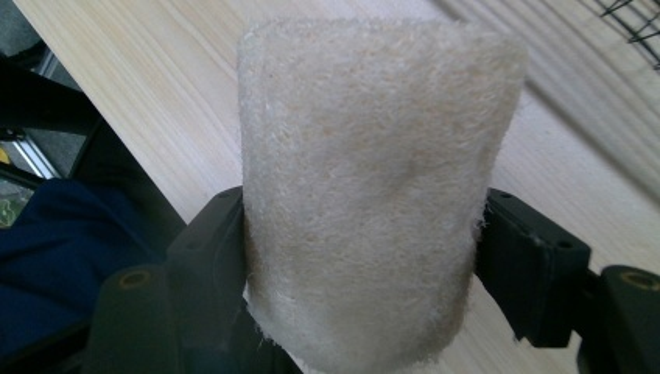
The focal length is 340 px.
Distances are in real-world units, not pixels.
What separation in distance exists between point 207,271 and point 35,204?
34.3 cm

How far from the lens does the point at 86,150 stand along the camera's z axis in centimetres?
43.5

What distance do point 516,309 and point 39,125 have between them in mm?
525

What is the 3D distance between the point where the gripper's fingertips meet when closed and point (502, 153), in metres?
0.076

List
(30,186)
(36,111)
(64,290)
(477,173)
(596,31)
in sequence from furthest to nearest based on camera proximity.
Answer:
1. (30,186)
2. (36,111)
3. (64,290)
4. (596,31)
5. (477,173)

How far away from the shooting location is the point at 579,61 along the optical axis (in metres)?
0.132

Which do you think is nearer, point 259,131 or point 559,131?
point 259,131

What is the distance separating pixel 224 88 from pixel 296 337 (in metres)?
0.147

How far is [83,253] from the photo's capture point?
0.850 ft

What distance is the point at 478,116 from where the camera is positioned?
6.0 centimetres

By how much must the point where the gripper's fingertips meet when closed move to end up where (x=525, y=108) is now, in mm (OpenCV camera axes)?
(73, -39, 28)

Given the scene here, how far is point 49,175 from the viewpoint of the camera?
3.850 ft

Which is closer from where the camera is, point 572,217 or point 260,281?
point 260,281

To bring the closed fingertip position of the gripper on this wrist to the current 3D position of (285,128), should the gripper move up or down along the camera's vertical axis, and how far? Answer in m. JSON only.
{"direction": "up", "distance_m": 0.017}

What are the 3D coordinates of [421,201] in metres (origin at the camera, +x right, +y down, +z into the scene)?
(0.018, 0.003, 0.066)

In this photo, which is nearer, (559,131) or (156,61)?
(559,131)

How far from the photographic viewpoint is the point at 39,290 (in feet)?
0.842

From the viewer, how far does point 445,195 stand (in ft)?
0.217

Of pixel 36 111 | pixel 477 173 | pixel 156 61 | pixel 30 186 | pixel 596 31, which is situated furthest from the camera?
pixel 30 186

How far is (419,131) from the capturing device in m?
0.060

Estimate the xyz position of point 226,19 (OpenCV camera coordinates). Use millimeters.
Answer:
(-55, -89, 180)

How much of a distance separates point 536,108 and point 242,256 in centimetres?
13.0

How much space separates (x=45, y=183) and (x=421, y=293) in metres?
0.366

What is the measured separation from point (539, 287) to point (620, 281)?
0.043 feet

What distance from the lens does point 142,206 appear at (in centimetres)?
28.3

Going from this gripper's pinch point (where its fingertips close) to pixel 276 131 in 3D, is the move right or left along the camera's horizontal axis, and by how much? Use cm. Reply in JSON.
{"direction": "left", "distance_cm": 1.9}

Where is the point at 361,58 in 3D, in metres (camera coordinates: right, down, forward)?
(0.005, -0.021, 0.056)
